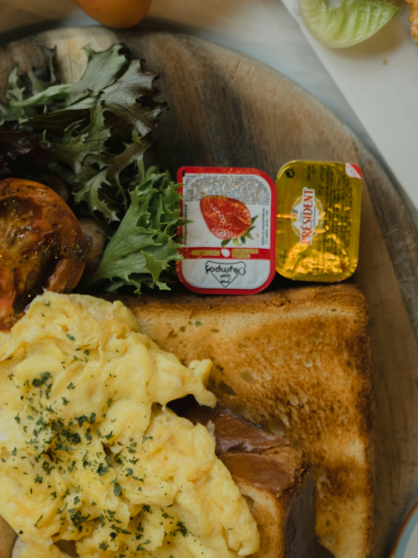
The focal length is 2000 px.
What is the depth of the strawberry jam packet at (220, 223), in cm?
86.5
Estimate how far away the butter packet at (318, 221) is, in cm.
86.5
